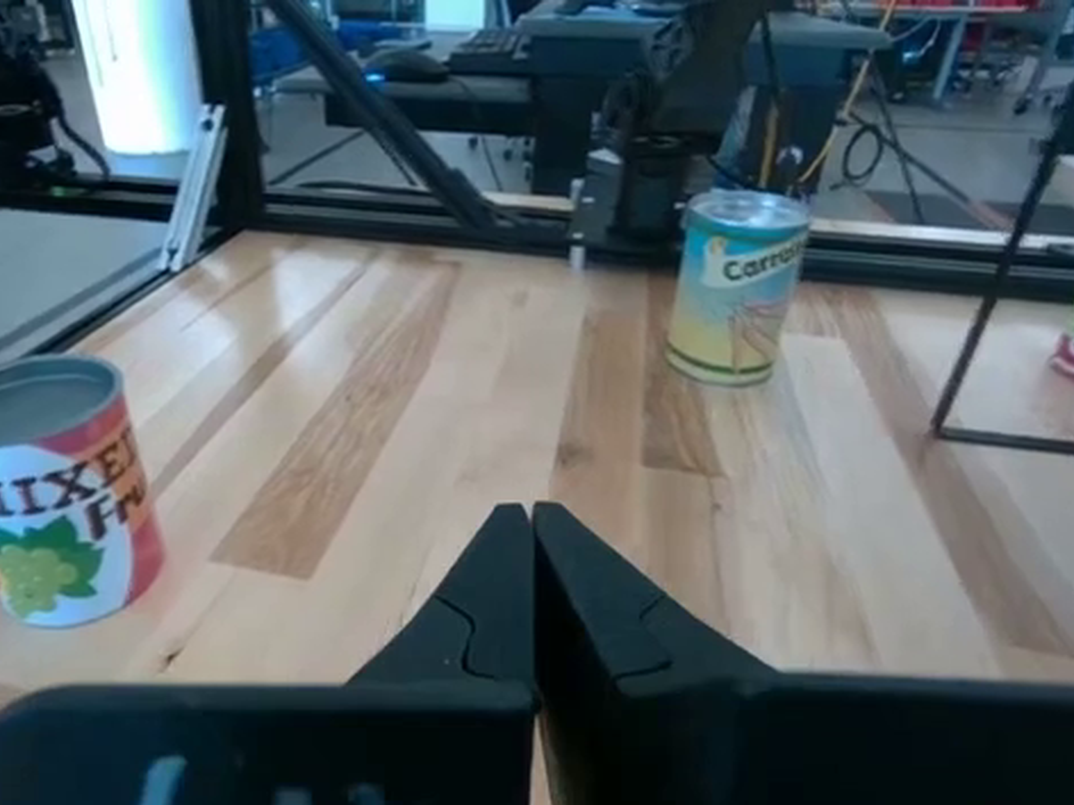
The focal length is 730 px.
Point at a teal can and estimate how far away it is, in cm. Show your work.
Pixel: (736, 283)
Edge pixels: (724, 382), (750, 192)
Size in the image = sqrt((750 - 724)^2 + (382 - 192)^2) = 192 px
Physical size: about 11.1 cm
Depth = focal length * physical size / size in the image = 730 * 11.1 / 192 = 42.2 cm
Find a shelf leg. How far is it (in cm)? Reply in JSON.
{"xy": [988, 305], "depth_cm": 35.7}
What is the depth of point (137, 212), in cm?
69.8
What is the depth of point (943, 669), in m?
0.266
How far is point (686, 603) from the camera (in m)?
0.294
